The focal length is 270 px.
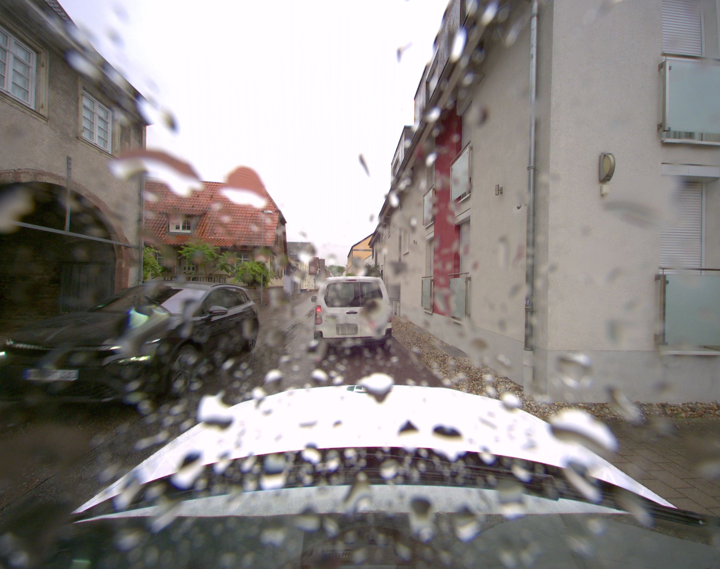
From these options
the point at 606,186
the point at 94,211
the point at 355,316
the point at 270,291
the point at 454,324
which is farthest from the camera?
the point at 270,291

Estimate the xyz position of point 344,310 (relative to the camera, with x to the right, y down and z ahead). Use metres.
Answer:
(-0.44, 0.59, 5.83)

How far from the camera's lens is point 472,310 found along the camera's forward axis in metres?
5.83

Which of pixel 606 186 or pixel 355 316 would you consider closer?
pixel 606 186

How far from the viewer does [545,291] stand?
370 centimetres

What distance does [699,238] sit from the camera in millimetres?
3972

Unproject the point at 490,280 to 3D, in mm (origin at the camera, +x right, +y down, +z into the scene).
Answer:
(2367, -53, 5079)

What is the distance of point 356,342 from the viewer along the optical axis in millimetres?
5811

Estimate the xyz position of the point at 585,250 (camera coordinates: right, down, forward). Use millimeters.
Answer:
(3059, -444, 3730)

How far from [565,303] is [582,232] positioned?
1001 millimetres

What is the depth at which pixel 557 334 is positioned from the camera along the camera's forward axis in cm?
367

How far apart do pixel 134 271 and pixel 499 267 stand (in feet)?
35.1

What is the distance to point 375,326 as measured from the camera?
588 centimetres

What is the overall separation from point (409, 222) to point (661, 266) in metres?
8.79

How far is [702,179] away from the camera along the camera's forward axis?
12.8 feet

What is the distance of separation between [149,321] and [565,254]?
577 cm

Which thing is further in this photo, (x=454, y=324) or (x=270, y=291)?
(x=270, y=291)

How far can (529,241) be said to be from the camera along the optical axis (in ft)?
12.8

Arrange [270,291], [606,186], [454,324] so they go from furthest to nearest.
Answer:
[270,291] → [454,324] → [606,186]

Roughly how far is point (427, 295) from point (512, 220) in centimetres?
489

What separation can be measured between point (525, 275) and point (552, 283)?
342mm

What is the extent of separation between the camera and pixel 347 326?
5876mm

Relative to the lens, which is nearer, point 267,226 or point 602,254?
point 602,254
